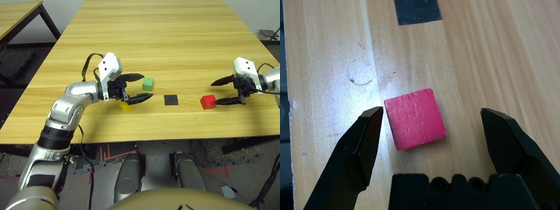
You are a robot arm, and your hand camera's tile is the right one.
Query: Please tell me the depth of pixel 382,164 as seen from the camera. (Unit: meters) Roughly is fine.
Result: Depth: 0.17 m.
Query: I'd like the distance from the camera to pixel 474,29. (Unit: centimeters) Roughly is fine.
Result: Around 20 cm.
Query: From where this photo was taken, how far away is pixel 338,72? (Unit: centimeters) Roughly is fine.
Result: It's 18 cm away.
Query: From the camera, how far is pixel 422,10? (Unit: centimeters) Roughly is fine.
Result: Depth: 20 cm.
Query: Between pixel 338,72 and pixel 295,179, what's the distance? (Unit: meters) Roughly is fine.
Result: 0.11 m or so.
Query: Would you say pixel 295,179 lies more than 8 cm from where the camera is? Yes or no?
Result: yes
